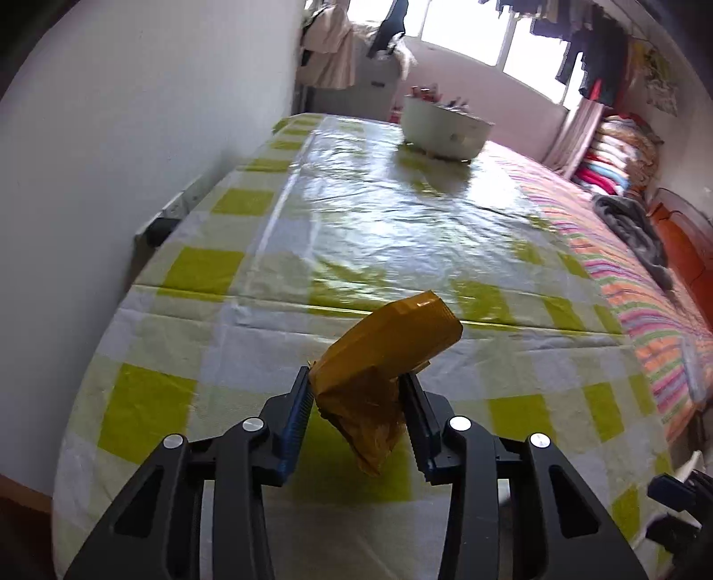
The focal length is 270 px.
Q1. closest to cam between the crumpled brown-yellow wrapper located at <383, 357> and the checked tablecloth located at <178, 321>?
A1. crumpled brown-yellow wrapper

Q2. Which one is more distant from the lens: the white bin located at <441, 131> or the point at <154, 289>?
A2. white bin located at <441, 131>

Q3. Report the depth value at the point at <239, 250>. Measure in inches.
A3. 7.9

